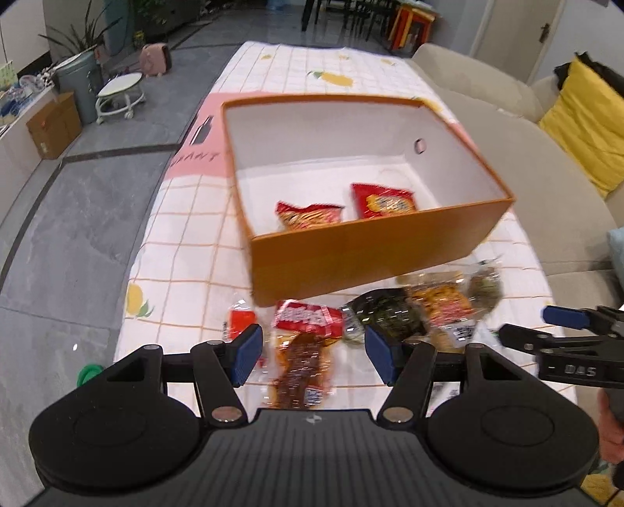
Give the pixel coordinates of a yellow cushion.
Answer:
(589,117)

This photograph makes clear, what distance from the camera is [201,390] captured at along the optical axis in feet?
0.23

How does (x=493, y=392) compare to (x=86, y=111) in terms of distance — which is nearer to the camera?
(x=493, y=392)

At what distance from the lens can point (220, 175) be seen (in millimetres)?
377

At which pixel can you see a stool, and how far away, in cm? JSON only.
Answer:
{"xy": [118, 91], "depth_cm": 97.4}

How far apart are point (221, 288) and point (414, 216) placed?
197 mm

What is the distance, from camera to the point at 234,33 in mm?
2134

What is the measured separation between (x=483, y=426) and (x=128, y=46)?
10.264 feet

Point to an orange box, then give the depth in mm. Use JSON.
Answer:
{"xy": [371, 253], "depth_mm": 254}

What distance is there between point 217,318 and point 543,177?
0.78 metres

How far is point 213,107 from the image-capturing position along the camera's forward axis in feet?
1.60

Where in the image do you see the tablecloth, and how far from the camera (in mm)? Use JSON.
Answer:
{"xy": [187, 249], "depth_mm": 306}

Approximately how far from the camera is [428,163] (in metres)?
0.40

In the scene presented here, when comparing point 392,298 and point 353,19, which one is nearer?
point 392,298

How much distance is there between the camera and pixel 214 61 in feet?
5.21

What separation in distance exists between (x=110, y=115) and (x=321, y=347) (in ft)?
5.28

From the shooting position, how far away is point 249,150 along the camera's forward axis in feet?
1.18

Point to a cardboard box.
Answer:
(52, 124)

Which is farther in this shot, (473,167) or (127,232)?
(127,232)

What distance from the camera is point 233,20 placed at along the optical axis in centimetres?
253.6

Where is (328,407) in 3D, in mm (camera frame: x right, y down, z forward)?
(13, 132, 240)

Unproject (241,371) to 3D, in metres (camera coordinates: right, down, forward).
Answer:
(-0.027, 0.041, 0.101)
